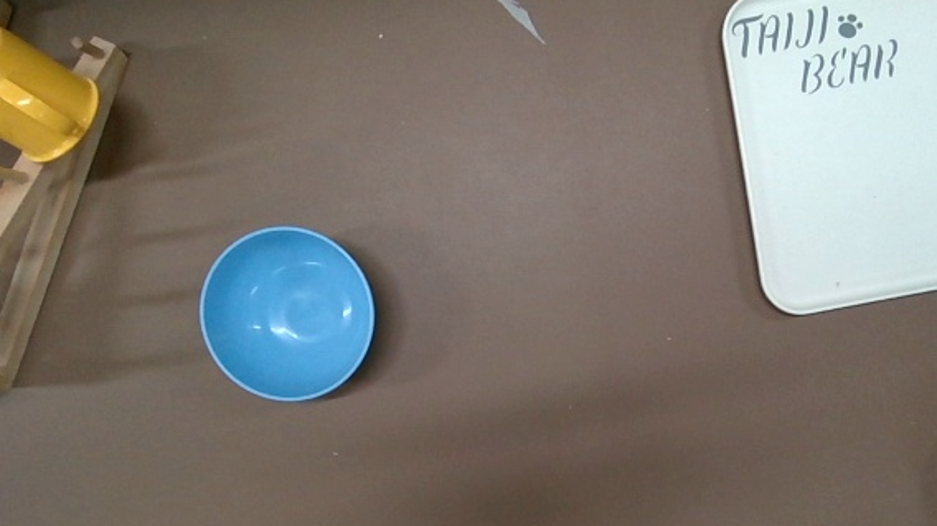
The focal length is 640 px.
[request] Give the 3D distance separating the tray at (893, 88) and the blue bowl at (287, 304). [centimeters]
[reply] 53 cm
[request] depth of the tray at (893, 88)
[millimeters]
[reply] 519 mm
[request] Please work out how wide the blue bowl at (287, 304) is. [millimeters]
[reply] 130 mm
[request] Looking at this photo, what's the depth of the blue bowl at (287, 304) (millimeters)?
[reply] 523 mm
